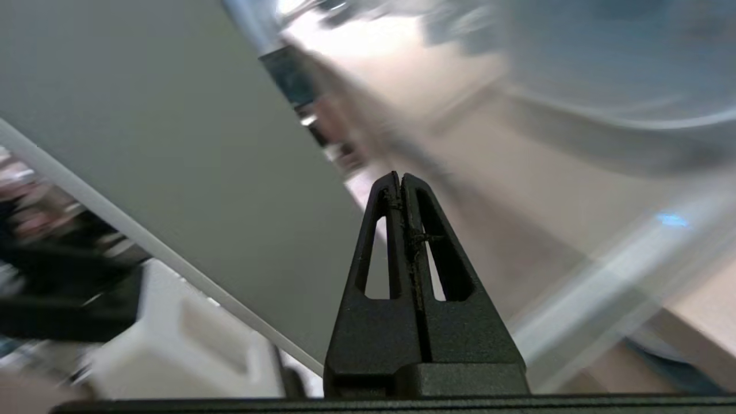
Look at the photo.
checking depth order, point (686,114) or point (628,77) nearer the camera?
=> Of point (686,114) and point (628,77), the lower depth value goes to point (686,114).
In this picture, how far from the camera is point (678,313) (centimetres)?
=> From where the picture was taken, point (678,313) is about 32.4 centimetres away.
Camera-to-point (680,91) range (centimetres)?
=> Along the camera's viewing axis, point (680,91) is 43.1 centimetres out.
